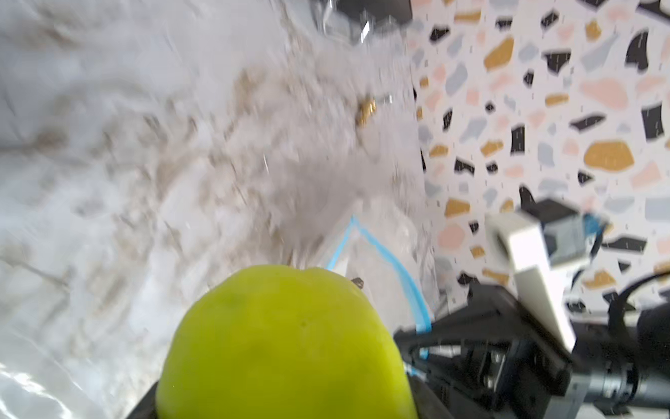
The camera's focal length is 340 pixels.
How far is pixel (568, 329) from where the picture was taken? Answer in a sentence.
The depth is 245 millimeters.
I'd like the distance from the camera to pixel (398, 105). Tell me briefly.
Around 657 millimeters.
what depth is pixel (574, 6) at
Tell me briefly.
642 millimeters or so.
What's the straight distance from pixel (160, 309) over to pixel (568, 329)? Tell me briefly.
Close to 278 millimeters.
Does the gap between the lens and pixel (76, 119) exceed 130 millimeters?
Yes.
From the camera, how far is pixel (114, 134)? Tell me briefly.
214 millimeters or so.
